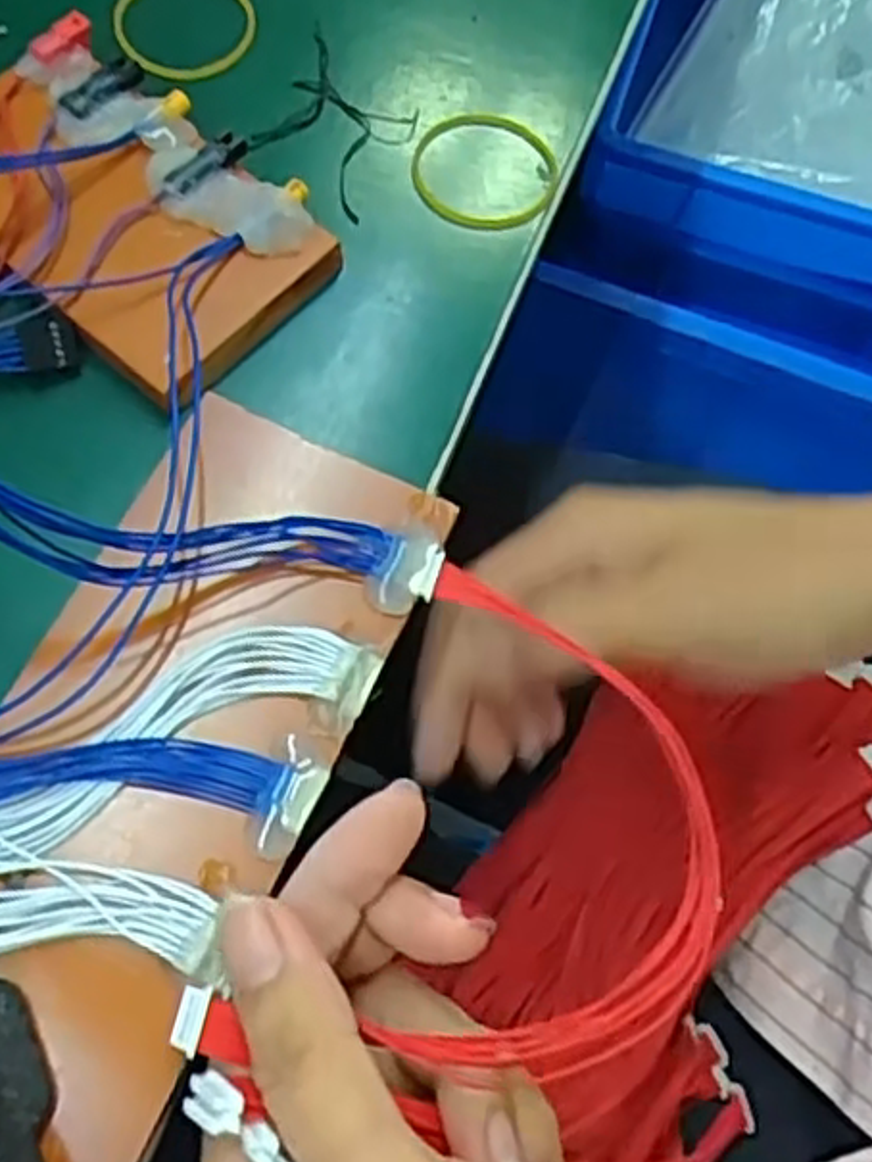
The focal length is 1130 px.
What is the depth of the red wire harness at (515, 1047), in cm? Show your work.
Endpoints: (502, 596), (241, 1076)
Actual span ≈ 12.0 cm
Span in the image = sqrt((502 - 241)^2 + (1076 - 596)^2) = 546 px
Depth = focal length * actual span / span in the image = 1130 * 12.0 / 546 = 24.8 cm
